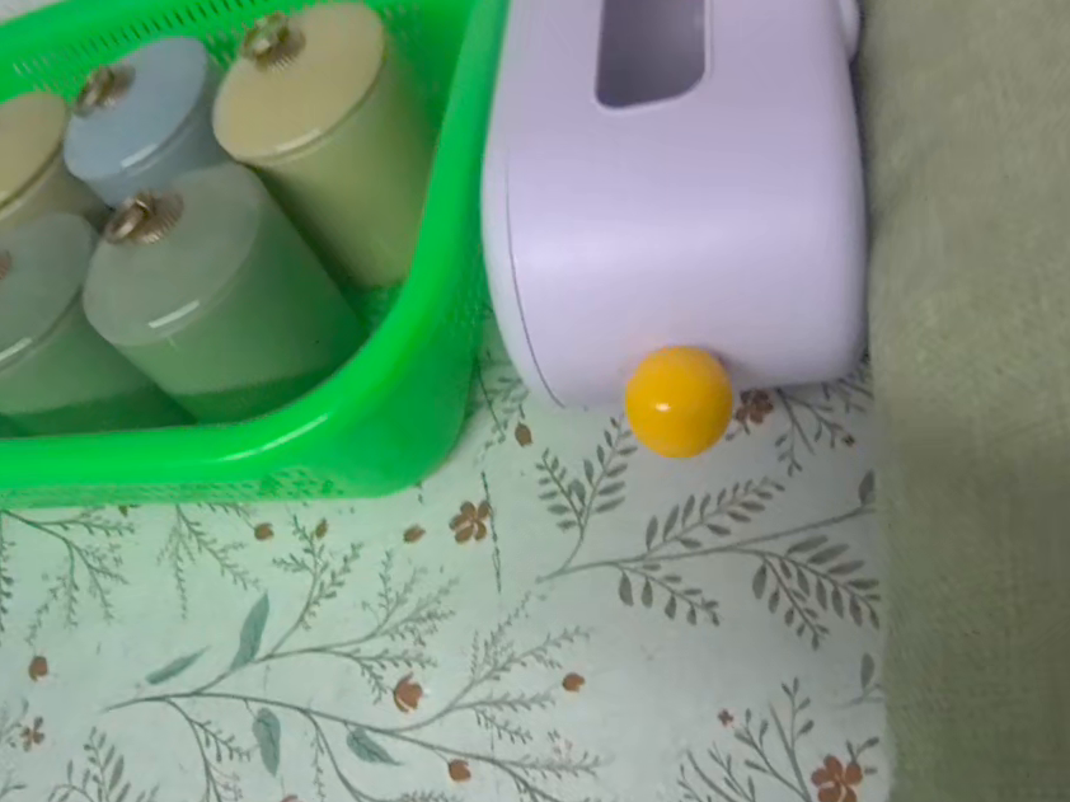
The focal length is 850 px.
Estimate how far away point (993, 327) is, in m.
0.18
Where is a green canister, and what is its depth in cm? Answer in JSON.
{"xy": [18, 346], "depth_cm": 33.2}
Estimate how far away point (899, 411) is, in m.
0.20
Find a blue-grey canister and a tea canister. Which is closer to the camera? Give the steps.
Blue-grey canister: pixel (137, 134), depth ≈ 37.5 cm
Tea canister: pixel (214, 298), depth ≈ 30.2 cm
Comparison: 30.2 < 37.5
Closer to the camera: tea canister
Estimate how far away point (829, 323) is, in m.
0.24
